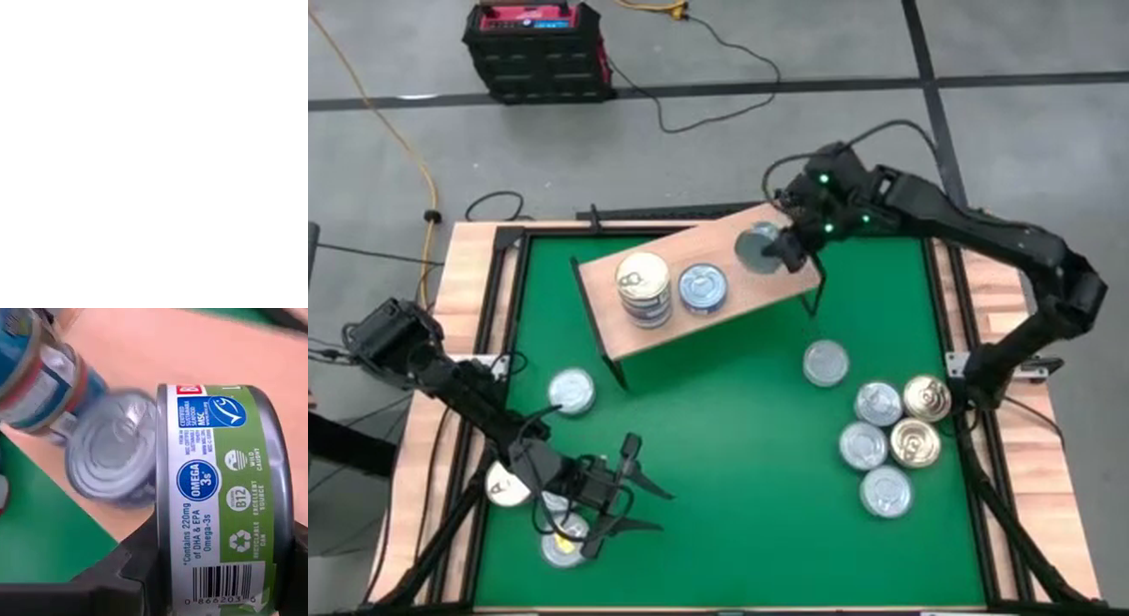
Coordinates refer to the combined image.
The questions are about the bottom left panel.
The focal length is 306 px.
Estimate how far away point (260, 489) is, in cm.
7.4
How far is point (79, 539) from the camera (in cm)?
42.9
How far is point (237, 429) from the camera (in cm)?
7.9
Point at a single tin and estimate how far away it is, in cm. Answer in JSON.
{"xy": [115, 452], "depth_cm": 21.0}
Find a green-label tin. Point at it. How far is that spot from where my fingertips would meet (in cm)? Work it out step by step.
Where the fingertips would meet: at (217, 520), depth ≈ 10.9 cm
Green-label tin: at (223, 508), depth ≈ 7.3 cm
Forward = object depth - fingertip depth = 7.3 - 10.9 = -3.6 cm
Right of the fingertips ≈ -0.2 cm
Down from the fingertips ≈ -0.9 cm
Straight-line distance = √(forward² + right² + down²) = √((-3.6)² + (-0.2)² + (-0.9)²) = 3.7 cm
